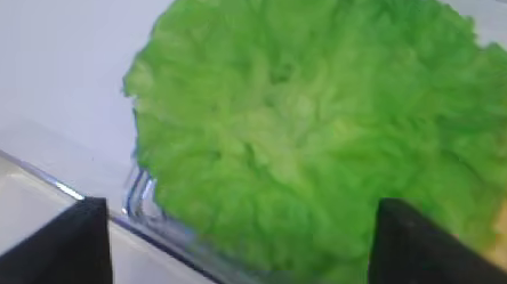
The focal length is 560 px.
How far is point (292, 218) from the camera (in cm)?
20.9
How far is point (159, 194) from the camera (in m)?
0.21
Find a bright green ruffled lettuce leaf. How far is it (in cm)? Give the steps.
Pixel: (299, 97)
Endpoints: (136, 57), (506, 192)
Span in pixels = √((506 - 136)² + (192 - 57)²) = 394 px
True span ≈ 13.8 cm
Depth = focal length × true span / span in pixels = 560 × 13.8 / 394 = 19.6 cm
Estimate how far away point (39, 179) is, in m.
0.32
